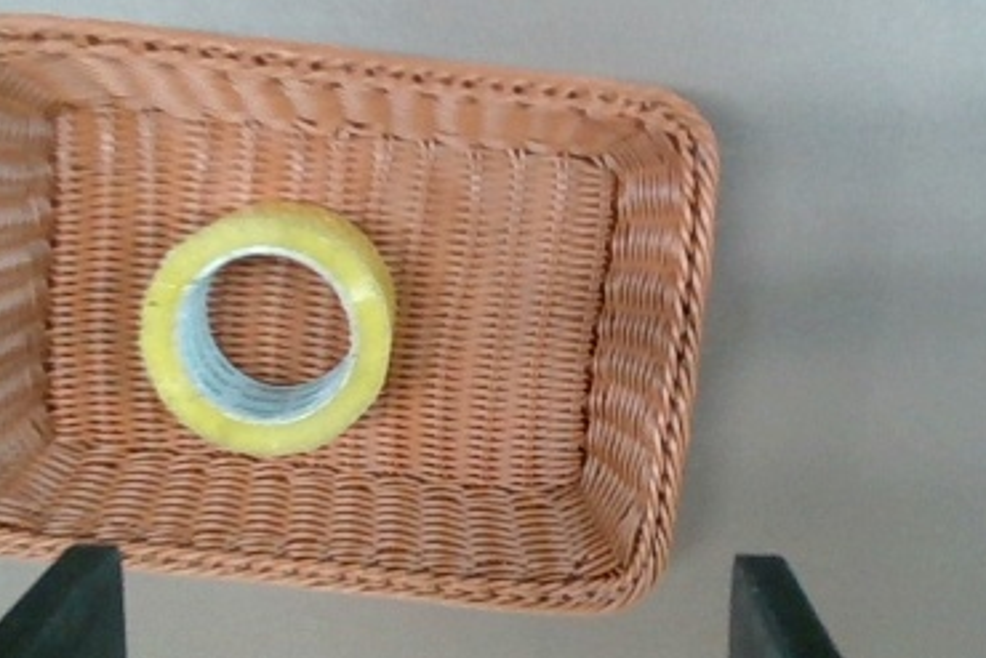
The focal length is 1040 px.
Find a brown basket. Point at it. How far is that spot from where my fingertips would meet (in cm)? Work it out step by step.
Where the fingertips would meet: at (431, 609), depth ≈ 16.4 cm
Brown basket: at (531, 206), depth ≈ 51.2 cm
Forward = object depth - fingertip depth = 51.2 - 16.4 = 34.8 cm
Right of the fingertips ≈ 2.8 cm
Down from the fingertips ≈ -6.9 cm
Distance = √(forward² + right² + down²) = √(34.8² + 2.8² + (-6.9)²) = 35.6 cm
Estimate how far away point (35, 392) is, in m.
0.513
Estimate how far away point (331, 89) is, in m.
0.460
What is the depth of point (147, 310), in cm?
46.1
